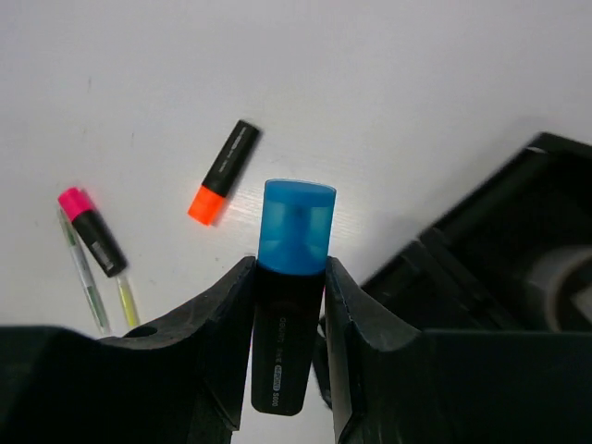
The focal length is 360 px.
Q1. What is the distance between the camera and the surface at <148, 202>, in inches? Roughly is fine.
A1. 15 inches

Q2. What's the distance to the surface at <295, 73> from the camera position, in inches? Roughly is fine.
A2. 14 inches

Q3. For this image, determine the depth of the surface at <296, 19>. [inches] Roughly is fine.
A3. 14 inches

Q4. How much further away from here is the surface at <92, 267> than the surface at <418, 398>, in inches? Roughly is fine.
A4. 14 inches

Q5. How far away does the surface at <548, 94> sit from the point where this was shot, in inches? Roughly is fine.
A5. 11 inches

